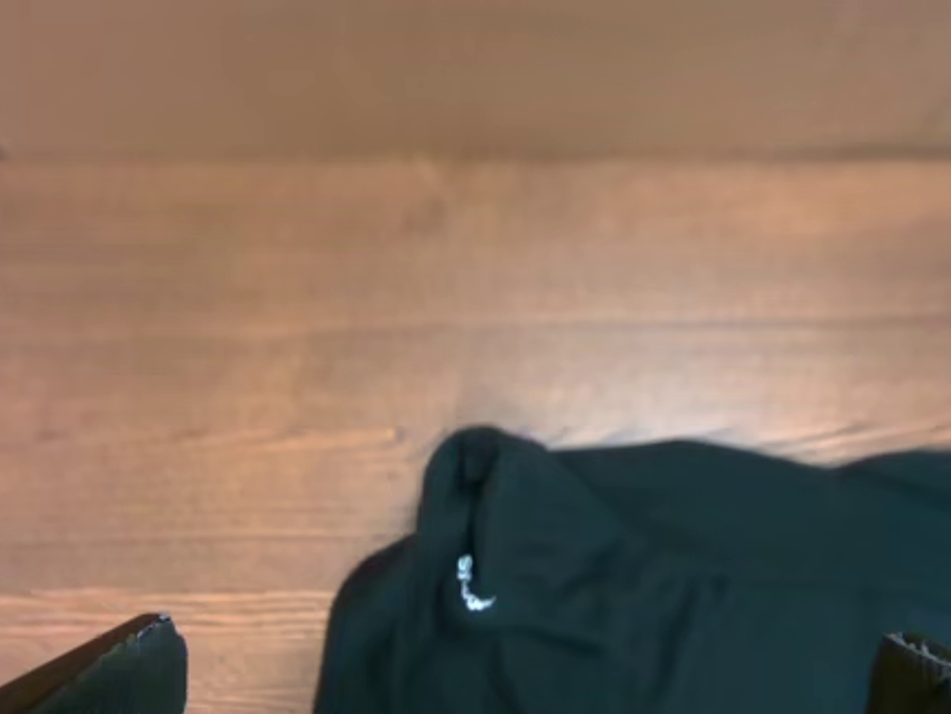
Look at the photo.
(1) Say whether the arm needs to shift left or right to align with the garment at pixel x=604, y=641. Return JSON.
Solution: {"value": "right"}
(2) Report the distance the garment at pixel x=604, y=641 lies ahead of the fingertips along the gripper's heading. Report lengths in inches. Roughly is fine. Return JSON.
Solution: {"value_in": 12}
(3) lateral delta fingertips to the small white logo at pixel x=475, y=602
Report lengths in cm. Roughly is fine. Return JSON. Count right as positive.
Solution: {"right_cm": -3}
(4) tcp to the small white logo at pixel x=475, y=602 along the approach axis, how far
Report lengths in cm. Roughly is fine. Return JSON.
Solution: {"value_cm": 28}
